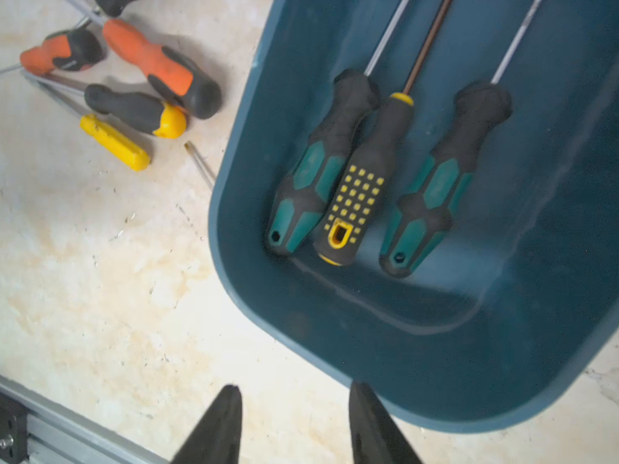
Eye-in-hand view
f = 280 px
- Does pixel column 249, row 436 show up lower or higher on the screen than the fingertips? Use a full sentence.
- Pixel column 249, row 436 is lower in the photo.
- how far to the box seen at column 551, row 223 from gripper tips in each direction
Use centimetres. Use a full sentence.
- The displacement from the fingertips to the box seen at column 551, row 223 in the end-effector frame is 12.5 centimetres to the right, 2.8 centimetres up and 6.4 centimetres forward.
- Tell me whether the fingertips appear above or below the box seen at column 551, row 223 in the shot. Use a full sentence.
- The fingertips appear below the box seen at column 551, row 223 in the shot.
